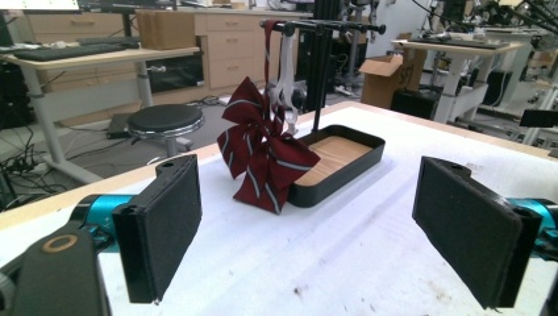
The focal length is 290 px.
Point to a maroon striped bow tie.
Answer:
(262, 153)

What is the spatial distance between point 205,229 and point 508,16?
2136 millimetres

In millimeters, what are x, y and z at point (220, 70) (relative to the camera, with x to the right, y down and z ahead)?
(-588, -877, 2860)

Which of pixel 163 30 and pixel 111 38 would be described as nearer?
pixel 163 30

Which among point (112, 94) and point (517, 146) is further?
point (112, 94)

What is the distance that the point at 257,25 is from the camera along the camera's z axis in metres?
2.951

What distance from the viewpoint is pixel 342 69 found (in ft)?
11.698

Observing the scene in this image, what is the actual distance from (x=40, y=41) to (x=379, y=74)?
7.543ft

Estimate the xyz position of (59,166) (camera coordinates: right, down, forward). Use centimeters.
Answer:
(-115.1, 4.5, 148.8)

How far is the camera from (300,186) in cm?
31.3

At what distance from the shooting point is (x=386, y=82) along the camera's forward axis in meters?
2.167

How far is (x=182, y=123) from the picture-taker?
1156mm

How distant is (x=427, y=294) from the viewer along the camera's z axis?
23.0 cm

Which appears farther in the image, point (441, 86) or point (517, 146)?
point (441, 86)

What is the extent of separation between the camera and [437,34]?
2.070 m

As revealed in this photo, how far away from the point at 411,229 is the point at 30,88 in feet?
5.578

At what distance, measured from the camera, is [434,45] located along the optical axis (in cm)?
178.1

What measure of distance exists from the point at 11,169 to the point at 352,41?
10.929ft
